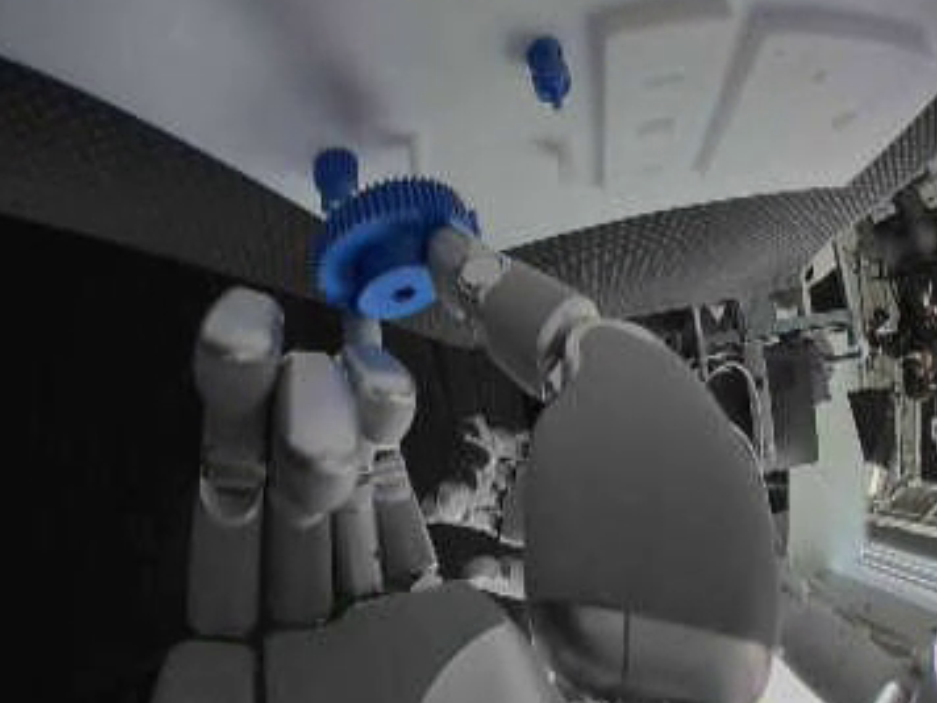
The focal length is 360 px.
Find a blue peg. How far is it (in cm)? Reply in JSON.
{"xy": [548, 69], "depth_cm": 10.1}
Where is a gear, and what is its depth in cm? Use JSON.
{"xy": [388, 243], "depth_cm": 11.5}
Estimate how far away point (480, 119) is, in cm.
14.2
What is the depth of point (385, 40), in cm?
9.8
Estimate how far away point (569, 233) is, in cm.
27.0
